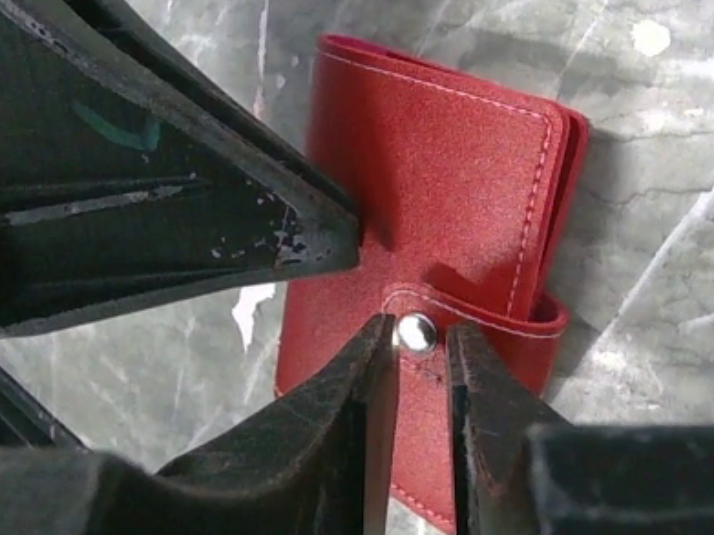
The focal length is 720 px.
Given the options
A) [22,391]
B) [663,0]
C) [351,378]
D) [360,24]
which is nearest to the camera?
[351,378]

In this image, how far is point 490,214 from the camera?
0.153 meters

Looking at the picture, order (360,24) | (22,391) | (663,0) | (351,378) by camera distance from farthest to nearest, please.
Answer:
1. (22,391)
2. (360,24)
3. (663,0)
4. (351,378)

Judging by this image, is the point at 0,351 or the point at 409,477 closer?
the point at 409,477

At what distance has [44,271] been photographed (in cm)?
14.9

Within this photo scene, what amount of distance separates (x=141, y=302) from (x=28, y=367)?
27.2 centimetres

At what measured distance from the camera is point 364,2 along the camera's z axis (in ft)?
0.600

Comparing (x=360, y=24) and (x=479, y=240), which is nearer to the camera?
(x=479, y=240)

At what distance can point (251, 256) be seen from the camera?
0.150 meters

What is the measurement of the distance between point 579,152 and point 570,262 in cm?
2.6

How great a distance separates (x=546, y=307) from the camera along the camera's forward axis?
155 mm

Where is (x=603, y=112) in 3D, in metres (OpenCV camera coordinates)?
(0.051, -0.032, 0.143)

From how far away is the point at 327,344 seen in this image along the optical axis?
198mm

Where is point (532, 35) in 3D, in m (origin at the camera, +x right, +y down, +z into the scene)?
(0.038, -0.050, 0.151)

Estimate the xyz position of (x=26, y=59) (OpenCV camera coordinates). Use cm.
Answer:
(-5.6, -3.6, 12.9)

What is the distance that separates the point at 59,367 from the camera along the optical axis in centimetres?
36.3

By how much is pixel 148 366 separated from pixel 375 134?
17.1 centimetres

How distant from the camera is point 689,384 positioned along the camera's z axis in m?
0.142

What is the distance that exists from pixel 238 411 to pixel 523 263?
145 millimetres

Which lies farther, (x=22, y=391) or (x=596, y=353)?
(x=22, y=391)

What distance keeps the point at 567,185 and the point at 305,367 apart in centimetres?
9.7

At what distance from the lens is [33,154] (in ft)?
0.450

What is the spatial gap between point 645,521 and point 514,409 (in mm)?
62
